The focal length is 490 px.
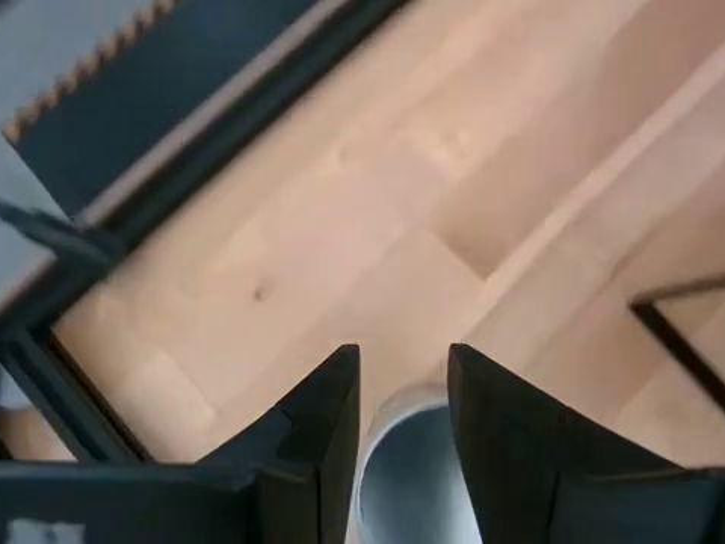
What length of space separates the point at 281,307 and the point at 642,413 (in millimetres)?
191

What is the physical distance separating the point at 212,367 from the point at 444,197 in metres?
0.155

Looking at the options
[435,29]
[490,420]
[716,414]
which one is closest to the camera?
[490,420]

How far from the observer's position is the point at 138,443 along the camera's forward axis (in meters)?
0.247

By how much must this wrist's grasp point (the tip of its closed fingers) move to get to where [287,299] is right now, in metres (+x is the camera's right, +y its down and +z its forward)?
(-0.049, -0.005, 0.151)

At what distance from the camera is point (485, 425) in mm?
81

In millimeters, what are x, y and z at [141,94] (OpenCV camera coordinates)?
(-123, -99, 270)

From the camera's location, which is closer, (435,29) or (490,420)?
(490,420)

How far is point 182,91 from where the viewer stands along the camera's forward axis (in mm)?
267

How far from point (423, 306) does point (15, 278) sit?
21.5 cm

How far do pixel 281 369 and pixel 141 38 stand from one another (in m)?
0.206

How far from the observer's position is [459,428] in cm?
9.3

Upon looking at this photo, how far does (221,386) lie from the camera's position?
25.4cm

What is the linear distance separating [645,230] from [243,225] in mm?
217

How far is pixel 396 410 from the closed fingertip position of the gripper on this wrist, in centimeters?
14.2

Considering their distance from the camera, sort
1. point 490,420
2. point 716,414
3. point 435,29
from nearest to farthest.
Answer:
1. point 490,420
2. point 716,414
3. point 435,29

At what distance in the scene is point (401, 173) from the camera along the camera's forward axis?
0.891 ft

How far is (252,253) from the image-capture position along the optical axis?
26.6 centimetres

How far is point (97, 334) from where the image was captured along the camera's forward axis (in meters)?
0.258

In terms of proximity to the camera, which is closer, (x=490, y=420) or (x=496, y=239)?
(x=490, y=420)

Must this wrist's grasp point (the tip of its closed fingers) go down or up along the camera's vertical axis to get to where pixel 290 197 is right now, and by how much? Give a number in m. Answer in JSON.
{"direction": "up", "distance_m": 0.061}

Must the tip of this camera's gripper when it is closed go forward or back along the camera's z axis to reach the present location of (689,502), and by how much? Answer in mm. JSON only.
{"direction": "back", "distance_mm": 71}

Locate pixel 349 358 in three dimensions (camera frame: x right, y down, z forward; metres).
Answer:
(-0.003, 0.017, 0.097)

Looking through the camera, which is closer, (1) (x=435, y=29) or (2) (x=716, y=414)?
(2) (x=716, y=414)

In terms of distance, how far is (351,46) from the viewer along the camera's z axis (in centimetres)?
27.9

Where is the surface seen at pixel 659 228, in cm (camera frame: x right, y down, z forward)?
(15.9, -2.3, 26.2)

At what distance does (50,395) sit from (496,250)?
23.9cm
